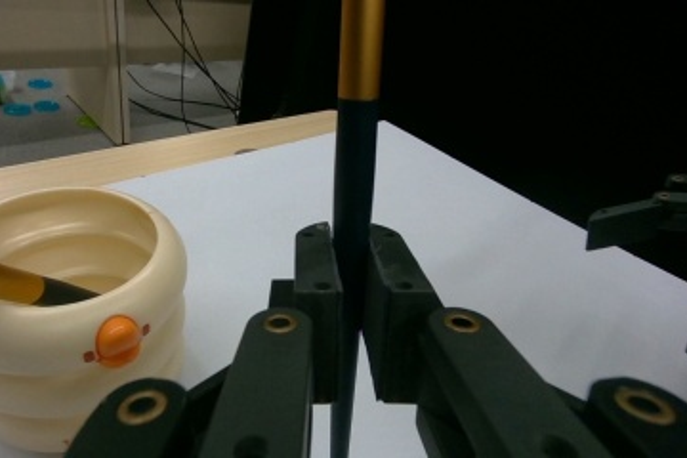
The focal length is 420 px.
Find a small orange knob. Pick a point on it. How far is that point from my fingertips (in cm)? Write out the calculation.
Where the fingertips would meet: at (346, 256), depth ≈ 11.4 cm
Small orange knob: at (119, 338), depth ≈ 15.9 cm
Ahead = object depth − fingertip depth = 15.9 − 11.4 = 4.5 cm
Right of the fingertips ≈ -8.4 cm
Down from the fingertips ≈ 3.5 cm
Straight-line distance = √(ahead² + right² + down²) = √(4.5² + (-8.4)² + 3.5²) = 10.2 cm
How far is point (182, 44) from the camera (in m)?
1.638
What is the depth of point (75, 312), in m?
0.153
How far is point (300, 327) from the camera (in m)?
0.070
